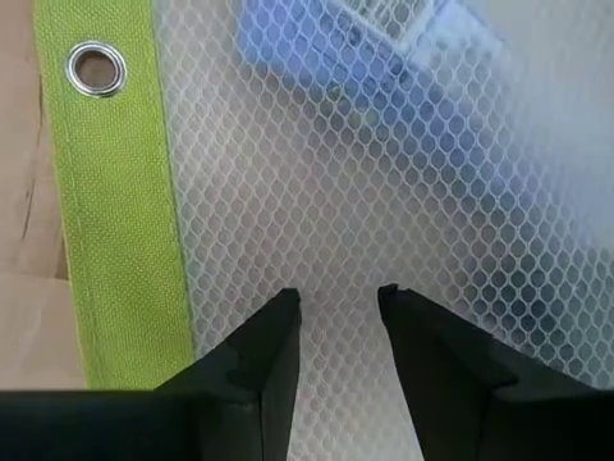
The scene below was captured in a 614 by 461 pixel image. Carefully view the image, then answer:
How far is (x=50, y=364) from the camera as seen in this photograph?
0.329 ft

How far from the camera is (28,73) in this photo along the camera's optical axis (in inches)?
3.84

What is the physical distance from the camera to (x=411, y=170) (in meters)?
0.114

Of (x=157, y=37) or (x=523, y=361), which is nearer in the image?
(x=523, y=361)

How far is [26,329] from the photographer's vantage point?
0.098 metres

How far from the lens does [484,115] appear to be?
0.115 m

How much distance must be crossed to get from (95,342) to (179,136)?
5.5 cm

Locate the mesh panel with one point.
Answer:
(339, 256)

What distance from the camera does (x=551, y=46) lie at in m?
0.115

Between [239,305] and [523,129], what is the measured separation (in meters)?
0.093

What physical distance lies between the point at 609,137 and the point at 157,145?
12.6cm

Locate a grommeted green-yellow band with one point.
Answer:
(109, 192)

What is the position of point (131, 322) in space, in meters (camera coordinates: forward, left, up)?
(0.103, 0.044, -0.023)

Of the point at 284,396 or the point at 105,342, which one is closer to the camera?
the point at 284,396

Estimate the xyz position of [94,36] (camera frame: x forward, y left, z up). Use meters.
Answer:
(0.099, 0.051, 0.046)

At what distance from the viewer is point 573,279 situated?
0.121 metres

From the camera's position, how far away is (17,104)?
9.7 cm

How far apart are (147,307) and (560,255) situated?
0.381ft
